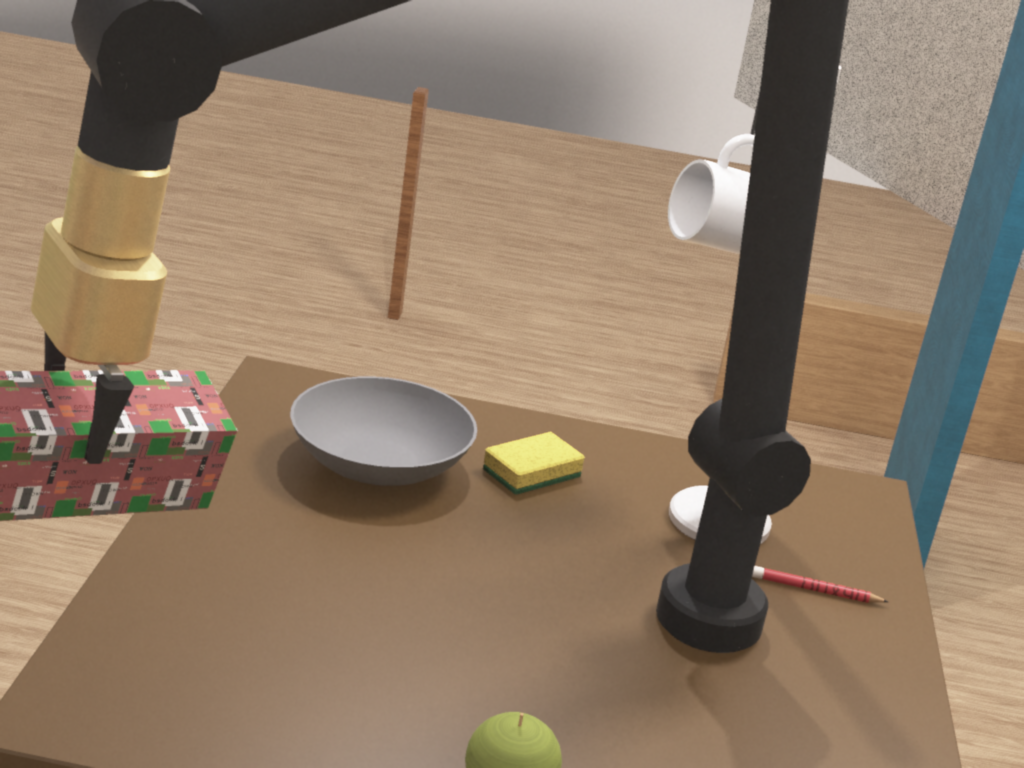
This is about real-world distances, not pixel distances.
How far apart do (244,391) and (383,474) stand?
0.258 meters

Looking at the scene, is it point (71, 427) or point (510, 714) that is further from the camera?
point (510, 714)

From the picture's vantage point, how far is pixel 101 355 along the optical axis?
93.7cm

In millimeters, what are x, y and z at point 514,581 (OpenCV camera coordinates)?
(2, 176, 1362)

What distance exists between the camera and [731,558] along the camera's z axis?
50.56 inches

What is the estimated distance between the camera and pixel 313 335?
3924mm

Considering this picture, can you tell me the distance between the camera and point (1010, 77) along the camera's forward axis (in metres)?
2.918

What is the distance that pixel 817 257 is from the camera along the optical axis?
497.0 cm

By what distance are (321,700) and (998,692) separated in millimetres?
2100

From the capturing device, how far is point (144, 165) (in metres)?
0.910

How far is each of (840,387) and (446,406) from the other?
2424mm

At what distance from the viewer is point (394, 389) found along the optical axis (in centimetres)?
157.4

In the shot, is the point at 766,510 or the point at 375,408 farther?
the point at 375,408

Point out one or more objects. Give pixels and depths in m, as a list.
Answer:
- pen (816,585): 1.412 m
- bowl (382,429): 1.560 m

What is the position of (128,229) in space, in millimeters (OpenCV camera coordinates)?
(-231, -93, 923)

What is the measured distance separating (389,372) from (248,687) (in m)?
2.632

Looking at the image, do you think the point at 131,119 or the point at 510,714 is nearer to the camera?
the point at 131,119

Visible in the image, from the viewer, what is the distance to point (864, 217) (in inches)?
212.73
